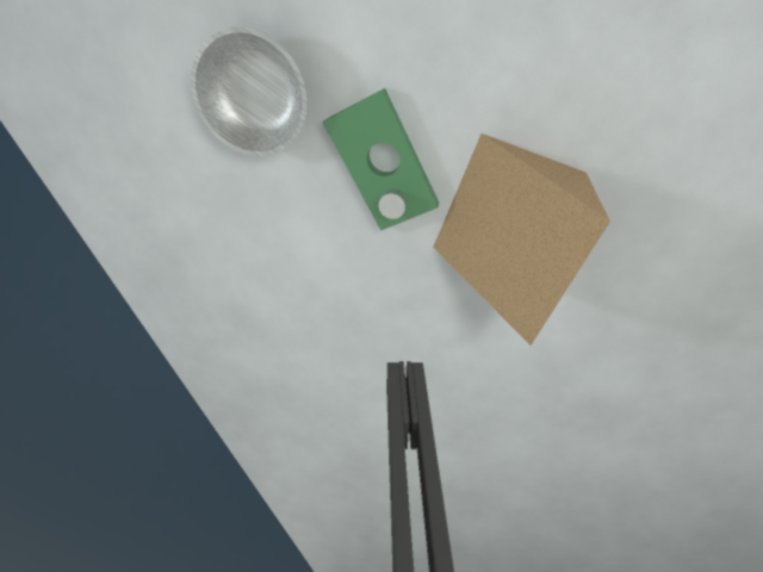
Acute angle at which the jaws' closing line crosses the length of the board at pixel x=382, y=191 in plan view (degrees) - 61 degrees
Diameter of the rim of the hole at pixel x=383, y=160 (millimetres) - 23 mm
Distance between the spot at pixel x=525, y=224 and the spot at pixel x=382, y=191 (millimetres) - 100 mm
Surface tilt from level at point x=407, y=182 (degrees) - 0 degrees
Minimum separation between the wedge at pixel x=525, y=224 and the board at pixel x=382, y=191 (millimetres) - 8 mm
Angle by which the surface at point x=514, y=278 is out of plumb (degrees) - 43 degrees
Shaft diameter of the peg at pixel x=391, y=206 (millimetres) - 18 mm
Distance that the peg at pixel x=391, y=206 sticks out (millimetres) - 10 mm
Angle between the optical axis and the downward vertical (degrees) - 33 degrees
